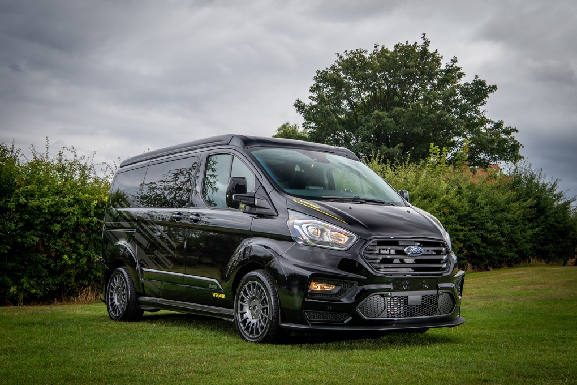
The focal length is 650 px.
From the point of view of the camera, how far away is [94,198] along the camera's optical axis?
1407 centimetres

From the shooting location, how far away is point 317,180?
7672 mm

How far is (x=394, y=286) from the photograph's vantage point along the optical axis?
21.4 ft

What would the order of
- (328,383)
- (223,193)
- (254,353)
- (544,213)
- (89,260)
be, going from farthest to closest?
(544,213) → (89,260) → (223,193) → (254,353) → (328,383)

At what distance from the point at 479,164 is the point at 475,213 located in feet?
87.3

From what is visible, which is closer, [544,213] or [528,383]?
[528,383]

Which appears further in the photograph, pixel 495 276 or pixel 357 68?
pixel 357 68

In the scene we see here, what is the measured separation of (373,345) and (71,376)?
10.4 feet

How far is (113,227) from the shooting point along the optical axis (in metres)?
10.1

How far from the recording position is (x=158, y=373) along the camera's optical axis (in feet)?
18.0

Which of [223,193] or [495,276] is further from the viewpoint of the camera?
[495,276]

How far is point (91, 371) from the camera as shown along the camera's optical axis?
220 inches

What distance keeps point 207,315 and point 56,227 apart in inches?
258

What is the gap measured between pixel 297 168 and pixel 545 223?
24032 millimetres

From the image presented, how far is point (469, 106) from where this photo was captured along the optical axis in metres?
45.9

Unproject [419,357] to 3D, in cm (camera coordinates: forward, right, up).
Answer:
(615, 125, -157)

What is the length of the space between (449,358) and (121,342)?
11.8ft

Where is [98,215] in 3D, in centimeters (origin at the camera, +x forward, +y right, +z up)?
(1421, -417, -52)

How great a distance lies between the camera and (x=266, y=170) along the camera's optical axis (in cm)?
744

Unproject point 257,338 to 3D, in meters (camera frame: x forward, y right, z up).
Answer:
(6.99, -0.34, -1.58)

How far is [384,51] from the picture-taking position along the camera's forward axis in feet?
157

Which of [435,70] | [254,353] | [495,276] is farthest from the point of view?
[435,70]

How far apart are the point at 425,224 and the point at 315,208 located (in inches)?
50.2
